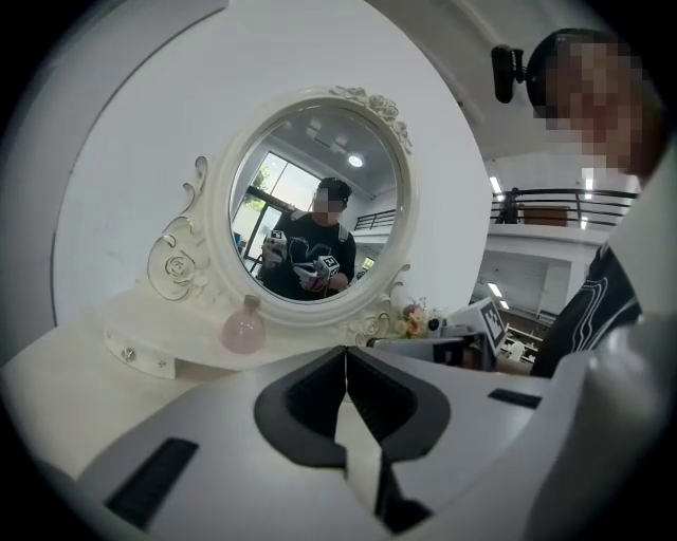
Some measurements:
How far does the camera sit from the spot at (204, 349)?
approx. 270 mm

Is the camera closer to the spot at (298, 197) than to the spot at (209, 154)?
no

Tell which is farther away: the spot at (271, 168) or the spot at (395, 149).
the spot at (395, 149)

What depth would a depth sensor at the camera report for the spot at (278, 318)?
approx. 344 mm

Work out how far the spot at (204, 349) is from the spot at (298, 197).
approx. 426 mm

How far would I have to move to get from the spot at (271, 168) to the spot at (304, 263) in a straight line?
approx. 251 mm

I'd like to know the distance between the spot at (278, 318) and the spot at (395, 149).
approx. 595 mm

